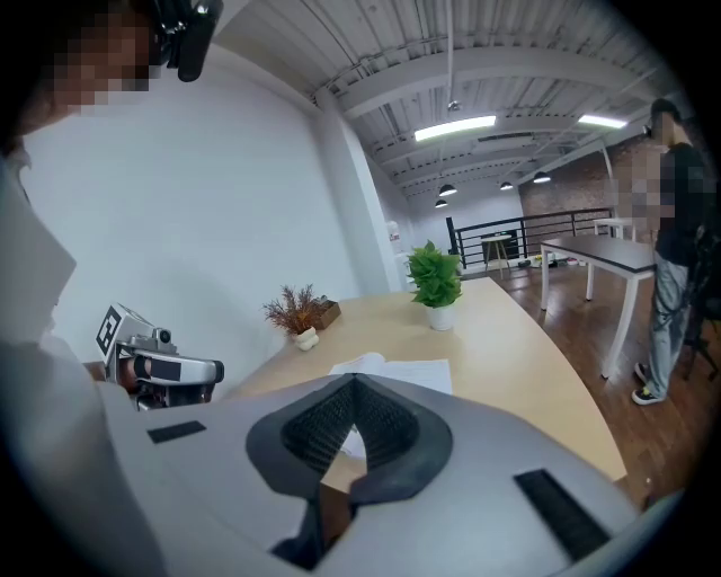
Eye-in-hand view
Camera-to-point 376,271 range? 158.2 centimeters.
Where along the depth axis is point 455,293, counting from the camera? 47.1 centimeters.
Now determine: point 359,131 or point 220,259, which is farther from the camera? Point 359,131.
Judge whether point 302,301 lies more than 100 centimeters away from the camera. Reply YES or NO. NO.
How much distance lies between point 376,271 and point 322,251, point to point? 60.1 centimeters.
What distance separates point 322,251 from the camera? 116.5 centimeters.
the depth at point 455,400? 6.8 centimeters.
